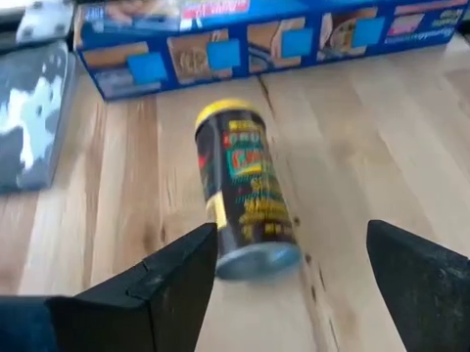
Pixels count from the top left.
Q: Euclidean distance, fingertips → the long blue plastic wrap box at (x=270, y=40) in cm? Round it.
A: Approx. 22 cm.
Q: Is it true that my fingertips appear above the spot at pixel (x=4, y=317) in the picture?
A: Yes.
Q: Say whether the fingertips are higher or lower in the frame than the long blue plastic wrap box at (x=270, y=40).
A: Lower.
